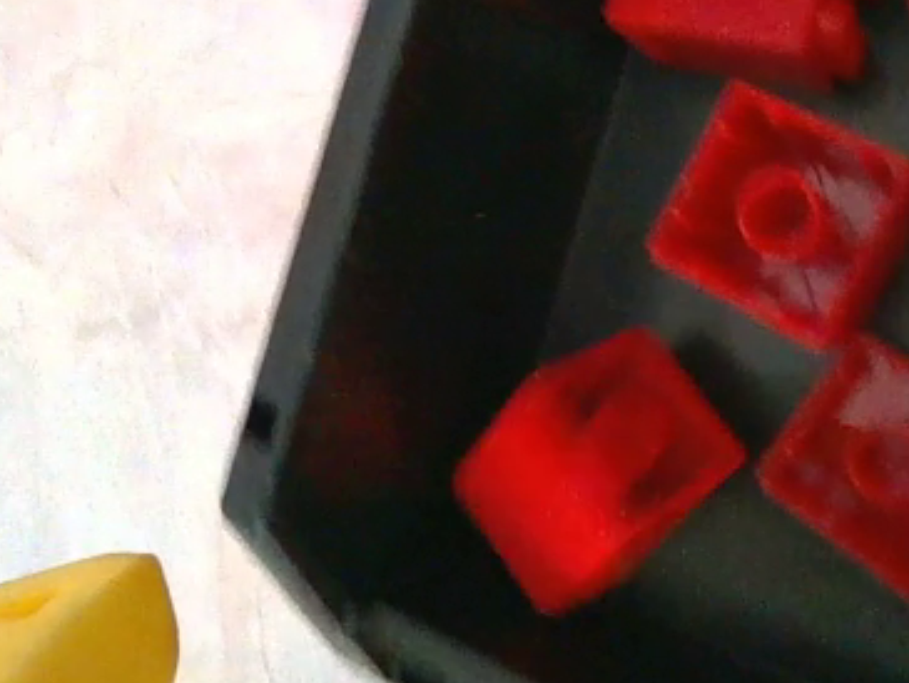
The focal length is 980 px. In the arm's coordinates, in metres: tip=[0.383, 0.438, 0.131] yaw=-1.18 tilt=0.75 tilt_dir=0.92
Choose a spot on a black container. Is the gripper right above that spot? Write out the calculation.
Black container: at (337, 382)
Spot straight below the gripper: (769, 510)
Offset right in the image ~ -0.058 m
Offset up in the image ~ 0.022 m
Image right, in the arm's axes = (cos(yaw), sin(yaw)) = (cos(-1.18), sin(-1.18)) = (0.381, -0.925)
Image up, in the arm's axes = (-sin(yaw), cos(yaw)) = (0.925, 0.381)
Move = offset right * image right + offset up * image up = -0.058 * (0.381, -0.925) + 0.022 * (0.925, 0.381) = (-0.002, 0.062) m
New position = tip + move = (0.383, 0.438) + (-0.002, 0.062) = (0.381, 0.500) m
Distance to move = sqrt((-0.002)**2 + 0.062**2) = 0.062 m
Lined up (within 0.02 m)? 0.062 >= 0.02, so no
